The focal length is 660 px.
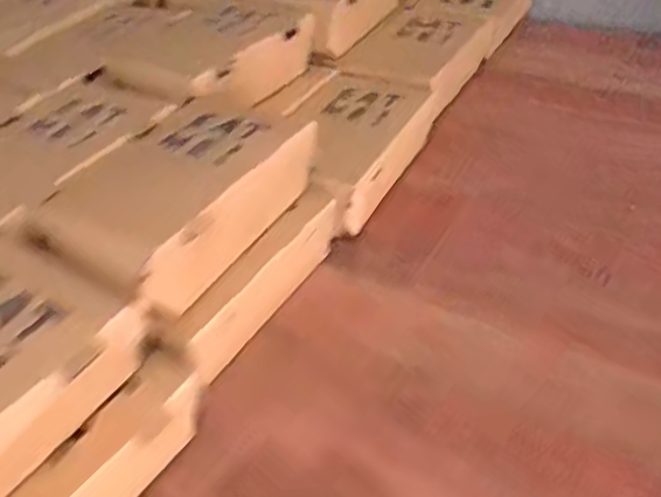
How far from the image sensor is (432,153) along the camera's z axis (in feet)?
1.782

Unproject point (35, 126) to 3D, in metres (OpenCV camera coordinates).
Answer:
(-0.185, -0.076, 0.414)

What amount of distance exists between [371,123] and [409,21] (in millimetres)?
189

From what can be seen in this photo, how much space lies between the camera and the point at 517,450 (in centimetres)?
33.4

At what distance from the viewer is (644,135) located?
53.1 cm

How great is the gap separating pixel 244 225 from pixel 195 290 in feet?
0.155

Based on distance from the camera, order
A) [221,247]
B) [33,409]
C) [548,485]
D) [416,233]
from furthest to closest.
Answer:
[416,233] > [221,247] > [548,485] > [33,409]

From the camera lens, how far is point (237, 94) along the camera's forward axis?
49.5 centimetres

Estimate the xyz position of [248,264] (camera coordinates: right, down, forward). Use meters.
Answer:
(-0.048, 0.010, 0.389)

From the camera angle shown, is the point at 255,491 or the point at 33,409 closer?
the point at 33,409

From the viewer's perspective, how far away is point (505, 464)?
0.329 m

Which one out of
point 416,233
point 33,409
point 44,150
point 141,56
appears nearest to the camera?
point 33,409

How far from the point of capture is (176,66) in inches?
21.44

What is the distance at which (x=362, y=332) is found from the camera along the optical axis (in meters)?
0.404

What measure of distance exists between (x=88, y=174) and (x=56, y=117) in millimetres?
86

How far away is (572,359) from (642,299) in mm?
72

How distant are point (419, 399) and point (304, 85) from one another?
0.955ft

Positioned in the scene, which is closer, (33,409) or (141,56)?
(33,409)

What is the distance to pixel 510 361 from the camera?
37.5cm

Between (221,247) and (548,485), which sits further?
(221,247)

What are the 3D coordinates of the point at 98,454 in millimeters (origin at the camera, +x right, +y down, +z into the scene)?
(-104, 92, 297)

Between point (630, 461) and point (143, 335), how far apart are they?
9.59 inches

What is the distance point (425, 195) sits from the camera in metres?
0.501
